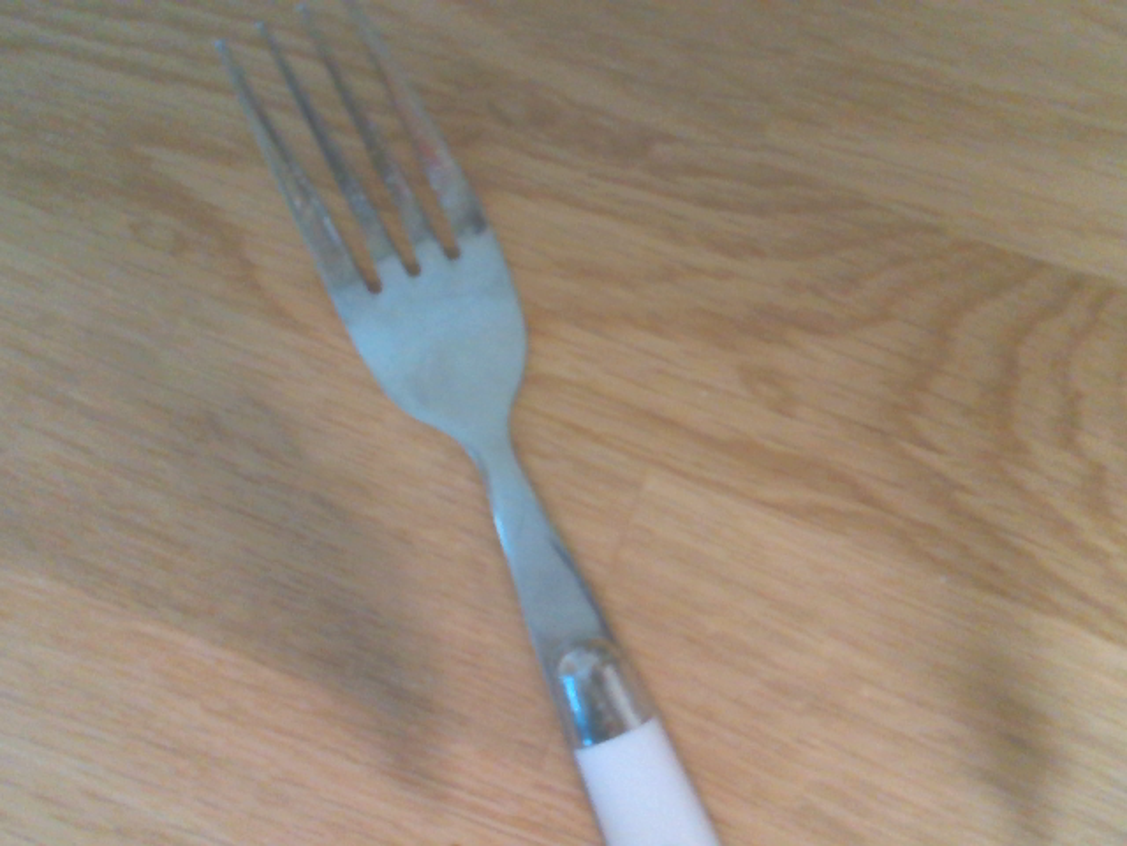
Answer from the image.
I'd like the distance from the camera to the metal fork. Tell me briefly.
From where the picture was taken, the metal fork is about 162 mm away.

